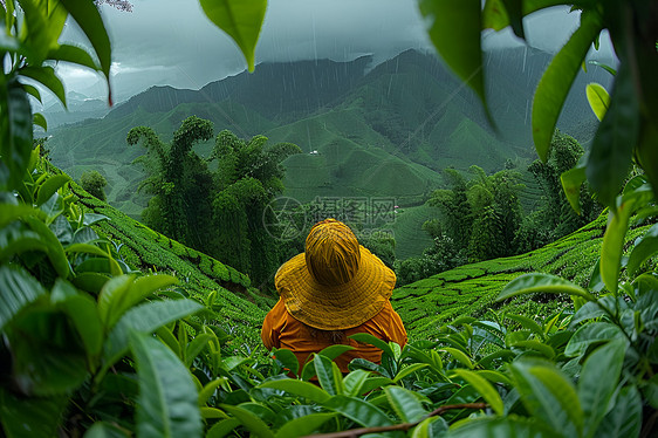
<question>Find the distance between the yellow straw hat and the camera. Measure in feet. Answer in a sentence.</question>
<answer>Measured from the camera, the yellow straw hat is 6.5 ft away.</answer>
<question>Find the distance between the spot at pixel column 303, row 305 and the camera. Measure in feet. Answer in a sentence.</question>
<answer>Measured from the camera, the spot at pixel column 303, row 305 is 6.4 ft away.</answer>
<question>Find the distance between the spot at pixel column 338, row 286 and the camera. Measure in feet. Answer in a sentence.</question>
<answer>Measured from the camera, the spot at pixel column 338, row 286 is 6.5 ft away.</answer>
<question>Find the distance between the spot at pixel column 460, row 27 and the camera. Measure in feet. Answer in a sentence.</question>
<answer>Measured from the camera, the spot at pixel column 460, row 27 is 3.8 ft away.</answer>
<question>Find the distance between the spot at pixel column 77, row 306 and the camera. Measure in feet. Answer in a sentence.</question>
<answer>Measured from the camera, the spot at pixel column 77, row 306 is 3.9 ft away.</answer>
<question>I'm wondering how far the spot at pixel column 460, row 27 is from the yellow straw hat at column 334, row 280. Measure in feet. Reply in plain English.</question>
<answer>Straight-line distance, the yellow straw hat at column 334, row 280 to the spot at pixel column 460, row 27: 3.4 ft.</answer>
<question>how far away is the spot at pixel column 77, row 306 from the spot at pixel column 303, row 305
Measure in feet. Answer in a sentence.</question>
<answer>The direct distance between the spot at pixel column 303, row 305 and the spot at pixel column 77, row 306 works out to 2.9 ft.</answer>
